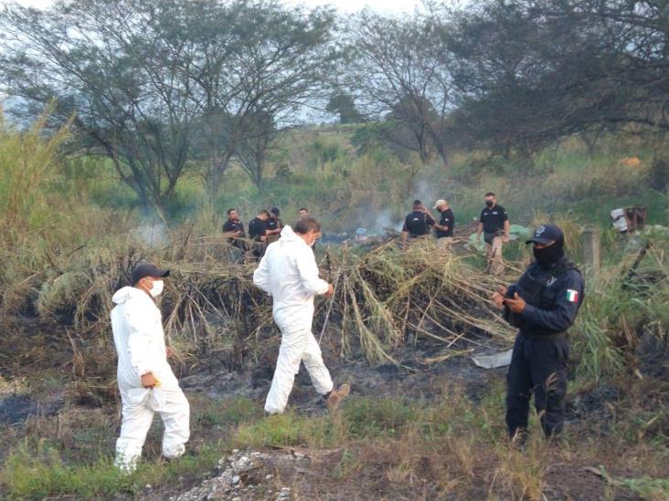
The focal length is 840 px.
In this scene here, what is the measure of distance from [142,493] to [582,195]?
711 inches

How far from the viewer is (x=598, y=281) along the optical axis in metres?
7.57

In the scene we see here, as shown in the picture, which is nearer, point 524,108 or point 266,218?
point 266,218

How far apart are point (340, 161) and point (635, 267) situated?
85.9 ft

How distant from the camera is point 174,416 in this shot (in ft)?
19.8

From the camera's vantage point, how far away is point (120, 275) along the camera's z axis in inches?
413

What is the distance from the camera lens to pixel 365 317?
9.02m

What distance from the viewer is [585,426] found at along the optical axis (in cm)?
605

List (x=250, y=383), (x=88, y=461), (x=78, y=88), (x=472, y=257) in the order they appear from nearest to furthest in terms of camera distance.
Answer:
(x=88, y=461), (x=250, y=383), (x=472, y=257), (x=78, y=88)

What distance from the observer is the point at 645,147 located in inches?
805

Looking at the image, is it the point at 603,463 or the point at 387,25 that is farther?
the point at 387,25

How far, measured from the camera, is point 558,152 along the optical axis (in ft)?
89.7

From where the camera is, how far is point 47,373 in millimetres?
9234

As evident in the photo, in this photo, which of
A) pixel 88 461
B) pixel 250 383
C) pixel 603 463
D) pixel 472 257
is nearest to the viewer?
pixel 603 463

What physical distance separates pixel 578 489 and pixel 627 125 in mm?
16627

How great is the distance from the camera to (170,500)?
17.1ft

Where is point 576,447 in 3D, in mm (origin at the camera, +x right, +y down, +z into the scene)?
(1570, 1282, 5480)

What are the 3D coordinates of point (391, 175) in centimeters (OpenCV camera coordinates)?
(196, -257, 2894)

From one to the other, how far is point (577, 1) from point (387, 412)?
42.7ft

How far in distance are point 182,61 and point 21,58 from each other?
13.9ft

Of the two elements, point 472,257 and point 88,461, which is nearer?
point 88,461

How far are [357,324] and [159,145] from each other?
1690cm

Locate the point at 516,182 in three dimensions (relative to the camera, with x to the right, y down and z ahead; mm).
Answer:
(4942, -1858, 22875)
